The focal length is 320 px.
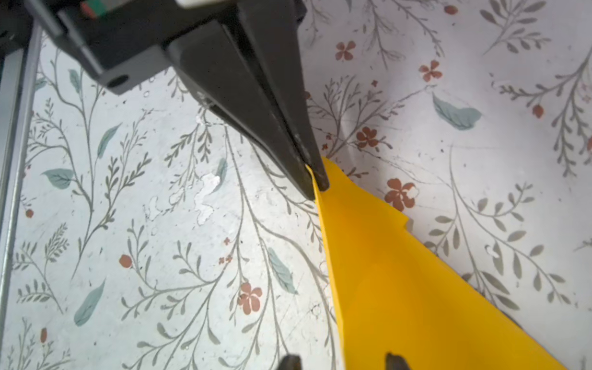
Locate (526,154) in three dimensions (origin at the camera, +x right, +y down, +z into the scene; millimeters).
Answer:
(111, -14, 139)

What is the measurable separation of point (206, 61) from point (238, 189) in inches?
3.67

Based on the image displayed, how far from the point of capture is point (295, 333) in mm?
163

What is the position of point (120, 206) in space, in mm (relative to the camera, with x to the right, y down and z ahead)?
(-114, 14, 235)

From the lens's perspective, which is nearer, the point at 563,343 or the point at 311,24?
the point at 563,343

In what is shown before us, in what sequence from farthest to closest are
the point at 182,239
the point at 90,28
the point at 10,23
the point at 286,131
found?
the point at 10,23, the point at 182,239, the point at 286,131, the point at 90,28

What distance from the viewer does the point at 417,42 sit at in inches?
7.04

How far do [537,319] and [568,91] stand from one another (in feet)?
0.34

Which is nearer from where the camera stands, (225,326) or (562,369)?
(562,369)

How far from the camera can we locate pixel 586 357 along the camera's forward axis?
0.11m

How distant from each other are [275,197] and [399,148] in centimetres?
7.4

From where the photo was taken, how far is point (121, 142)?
0.25 m

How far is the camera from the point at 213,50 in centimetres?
11.8

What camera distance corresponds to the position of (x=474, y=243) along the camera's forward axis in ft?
0.46

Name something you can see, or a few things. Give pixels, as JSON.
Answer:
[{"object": "paper plane", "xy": [459, 359]}]

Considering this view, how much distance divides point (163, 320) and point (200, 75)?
5.53 inches

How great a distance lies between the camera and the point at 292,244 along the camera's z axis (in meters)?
0.18

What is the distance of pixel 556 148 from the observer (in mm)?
134
